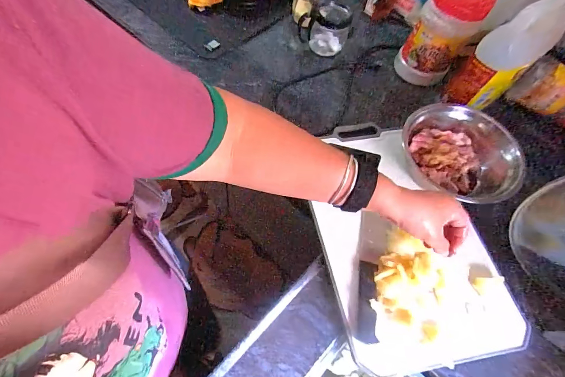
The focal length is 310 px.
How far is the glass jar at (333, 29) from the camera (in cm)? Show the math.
Edge pixels: (339, 3), (318, 56)
Actual size ≈ 12.3 cm
Size in pixels = √((339 - 318)² + (56 - 3)²) = 57 px
Distance = focal length × actual size / size in pixels = 310 × 12.3 / 57 = 66.9 cm
